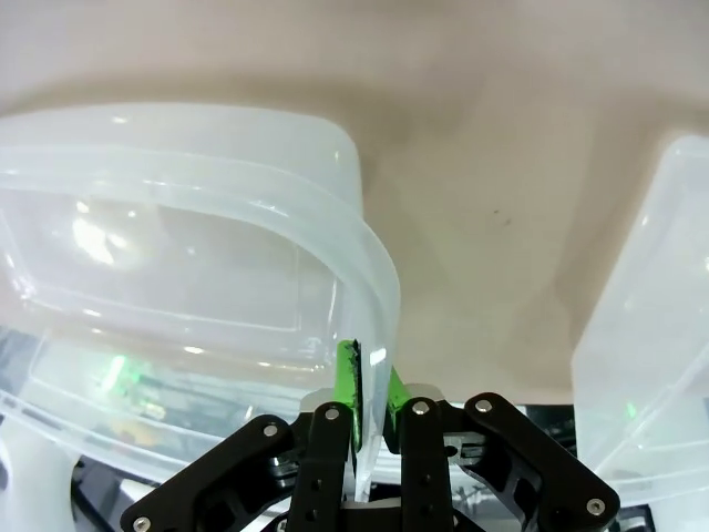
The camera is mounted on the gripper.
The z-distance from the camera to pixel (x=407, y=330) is 9.1 inches.
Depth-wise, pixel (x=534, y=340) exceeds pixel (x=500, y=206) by 2.0 inches.
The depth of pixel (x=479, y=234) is 7.4 inches.
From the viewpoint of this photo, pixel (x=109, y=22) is 5.4 inches away.
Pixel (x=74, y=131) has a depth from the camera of 6.7 inches.
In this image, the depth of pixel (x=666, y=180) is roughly 6.0 inches.
